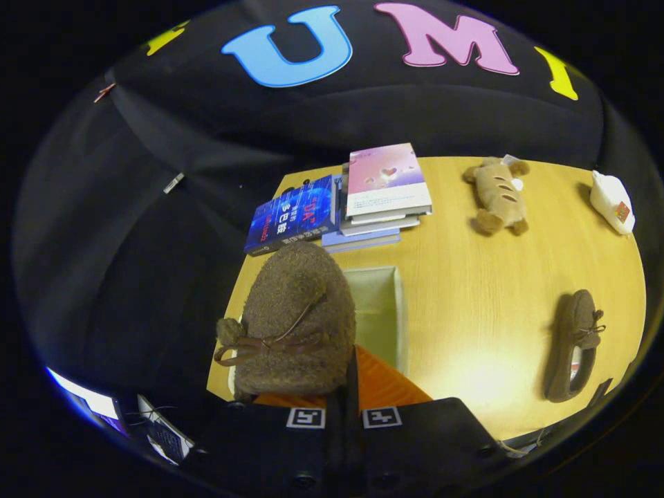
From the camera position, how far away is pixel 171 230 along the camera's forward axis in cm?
71.1

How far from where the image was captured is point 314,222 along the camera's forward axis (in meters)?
0.476

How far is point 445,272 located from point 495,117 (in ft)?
1.838

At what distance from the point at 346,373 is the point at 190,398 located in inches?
40.43

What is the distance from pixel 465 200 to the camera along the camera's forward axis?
0.458 m

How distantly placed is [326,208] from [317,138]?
0.348 meters

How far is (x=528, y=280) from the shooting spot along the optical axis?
30.1 cm

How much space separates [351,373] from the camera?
0.334 feet

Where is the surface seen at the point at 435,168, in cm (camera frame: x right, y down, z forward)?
(28.7, -26.5, 55.7)

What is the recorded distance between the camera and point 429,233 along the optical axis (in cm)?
44.8

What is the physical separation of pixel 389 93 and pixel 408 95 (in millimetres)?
51

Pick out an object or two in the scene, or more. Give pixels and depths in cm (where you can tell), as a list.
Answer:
- brown fuzzy shoe (295, 322): 11.5 cm
- tan plush toy (499, 194): 35.6 cm
- white pouch (613, 201)
- open storage box (379, 308): 36.1 cm
- blue book (292, 216): 52.8 cm

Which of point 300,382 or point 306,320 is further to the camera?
point 306,320

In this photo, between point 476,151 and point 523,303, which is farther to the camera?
point 476,151

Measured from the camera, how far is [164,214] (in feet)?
2.256

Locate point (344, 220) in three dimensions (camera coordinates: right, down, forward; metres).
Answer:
(0.025, -0.067, 0.456)

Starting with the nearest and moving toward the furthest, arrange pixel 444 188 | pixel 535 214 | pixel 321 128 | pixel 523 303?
pixel 523 303
pixel 535 214
pixel 444 188
pixel 321 128

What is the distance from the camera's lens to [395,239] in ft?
1.496
